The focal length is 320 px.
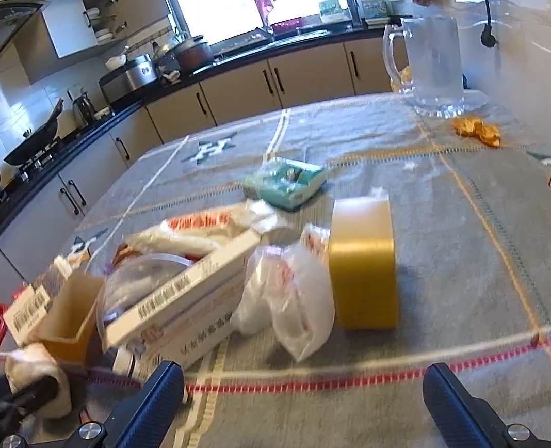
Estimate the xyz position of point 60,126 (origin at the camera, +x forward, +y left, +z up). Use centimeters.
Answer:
(155.3, 131.5, 65.0)

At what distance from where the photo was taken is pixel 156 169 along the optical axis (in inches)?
21.42

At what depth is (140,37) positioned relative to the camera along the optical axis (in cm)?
182.8

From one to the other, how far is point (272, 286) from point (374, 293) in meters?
0.05

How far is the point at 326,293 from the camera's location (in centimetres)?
14.5

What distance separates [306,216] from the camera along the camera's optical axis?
283 mm

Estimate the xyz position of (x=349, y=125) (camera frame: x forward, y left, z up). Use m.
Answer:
(0.436, -0.104, 0.145)

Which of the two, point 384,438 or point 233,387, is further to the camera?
point 233,387

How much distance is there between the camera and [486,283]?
16.8cm

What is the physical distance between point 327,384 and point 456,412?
93 millimetres

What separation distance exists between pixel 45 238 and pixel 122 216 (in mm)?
791

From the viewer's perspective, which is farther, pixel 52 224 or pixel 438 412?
pixel 52 224

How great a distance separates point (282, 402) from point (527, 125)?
0.46m

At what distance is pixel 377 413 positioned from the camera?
129 millimetres

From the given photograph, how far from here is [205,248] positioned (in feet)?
0.68

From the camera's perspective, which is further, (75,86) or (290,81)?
(75,86)

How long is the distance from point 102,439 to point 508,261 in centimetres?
24.0

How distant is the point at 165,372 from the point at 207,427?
79mm

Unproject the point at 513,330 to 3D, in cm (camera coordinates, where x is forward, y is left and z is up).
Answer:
(13.6, -13.6, -5.6)

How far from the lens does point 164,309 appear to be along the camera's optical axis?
0.17m

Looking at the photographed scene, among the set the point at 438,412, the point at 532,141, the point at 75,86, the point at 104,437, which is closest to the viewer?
the point at 104,437

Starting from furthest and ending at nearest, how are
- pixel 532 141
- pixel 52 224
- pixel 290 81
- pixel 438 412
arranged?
pixel 290 81 → pixel 52 224 → pixel 532 141 → pixel 438 412

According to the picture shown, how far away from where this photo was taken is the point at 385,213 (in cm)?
15.5
